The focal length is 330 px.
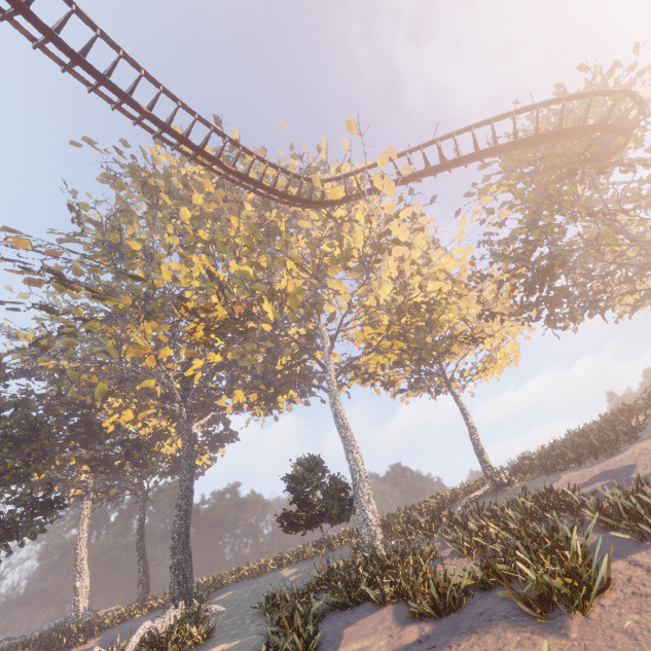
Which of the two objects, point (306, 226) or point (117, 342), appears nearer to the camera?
point (117, 342)

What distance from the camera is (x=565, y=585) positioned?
268 inches

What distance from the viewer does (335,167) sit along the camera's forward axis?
28.7m

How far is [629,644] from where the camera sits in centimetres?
521

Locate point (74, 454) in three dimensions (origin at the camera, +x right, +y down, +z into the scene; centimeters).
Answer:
(-2749, 1406, 3623)

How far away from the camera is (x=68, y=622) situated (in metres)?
31.7

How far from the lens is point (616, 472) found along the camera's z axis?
602 inches

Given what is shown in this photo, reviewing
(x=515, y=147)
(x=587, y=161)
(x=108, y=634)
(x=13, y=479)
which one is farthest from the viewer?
(x=108, y=634)

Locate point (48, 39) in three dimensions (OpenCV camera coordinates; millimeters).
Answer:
(-9784, -10123, 11663)

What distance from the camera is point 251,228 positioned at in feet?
66.7

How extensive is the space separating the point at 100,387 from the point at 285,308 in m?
14.7

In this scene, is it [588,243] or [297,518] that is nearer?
[588,243]

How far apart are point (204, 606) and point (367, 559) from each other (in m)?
12.2

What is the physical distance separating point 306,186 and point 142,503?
36.9 m

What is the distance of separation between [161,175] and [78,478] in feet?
104

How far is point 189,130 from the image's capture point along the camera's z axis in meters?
16.1

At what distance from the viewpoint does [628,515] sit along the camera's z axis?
882 centimetres

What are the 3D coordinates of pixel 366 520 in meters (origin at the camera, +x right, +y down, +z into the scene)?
(2.34, 11.11, 18.75)

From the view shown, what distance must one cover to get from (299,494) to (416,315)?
1482 cm

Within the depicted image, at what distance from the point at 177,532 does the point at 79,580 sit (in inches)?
910

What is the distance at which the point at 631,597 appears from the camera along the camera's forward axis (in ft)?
20.0

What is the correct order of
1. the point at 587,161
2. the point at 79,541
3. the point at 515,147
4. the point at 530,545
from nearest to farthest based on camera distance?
1. the point at 530,545
2. the point at 515,147
3. the point at 587,161
4. the point at 79,541

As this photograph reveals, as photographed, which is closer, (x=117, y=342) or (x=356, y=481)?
(x=356, y=481)
